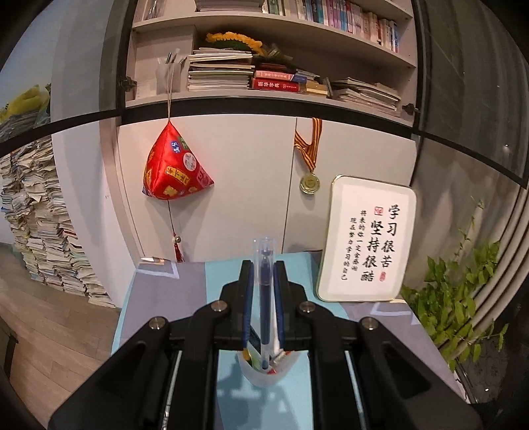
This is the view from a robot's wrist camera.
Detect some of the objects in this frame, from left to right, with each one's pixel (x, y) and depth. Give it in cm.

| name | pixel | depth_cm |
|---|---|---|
| white pen holder | [164, 72] | 40.5 |
| red fabric sachet | [172, 171] | 39.7 |
| stack of papers | [210, 68] | 44.7 |
| white cabinet | [252, 161] | 55.0 |
| red book | [257, 83] | 46.2 |
| white pen holder | [260, 378] | 18.6 |
| gold medal | [309, 184] | 60.5 |
| white framed calligraphy sign | [365, 257] | 34.4 |
| stack of papers | [383, 98] | 61.4 |

